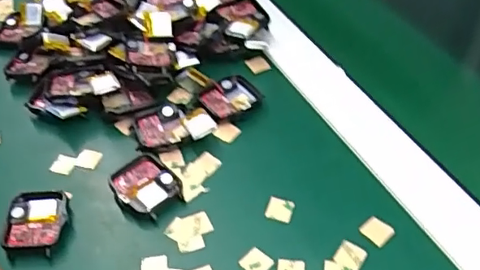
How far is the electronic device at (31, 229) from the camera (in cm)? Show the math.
Endpoints: (5, 223), (69, 223)
Actual span ≈ 4.1 cm
Apparent span = 69 - 5 = 64 px
Focal length ≈ 530 px
Distance from the camera = focal length · actual span / apparent span = 530 · 4.1 / 64 = 34.0 cm
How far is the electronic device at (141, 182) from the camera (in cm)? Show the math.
Endpoints: (118, 205), (171, 170)
Actual span ≈ 4.2 cm
Apparent span = √((171 - 118)² + (205 - 170)²) = 64 px
Distance from the camera = focal length · actual span / apparent span = 530 · 4.2 / 64 = 34.8 cm
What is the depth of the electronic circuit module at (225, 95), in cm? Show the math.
Endpoints: (207, 112), (252, 85)
Actual span ≈ 4.0 cm
Apparent span = √((252 - 207)² + (112 - 85)²) = 52 px
Distance from the camera = focal length · actual span / apparent span = 530 · 4.0 / 52 = 40.8 cm
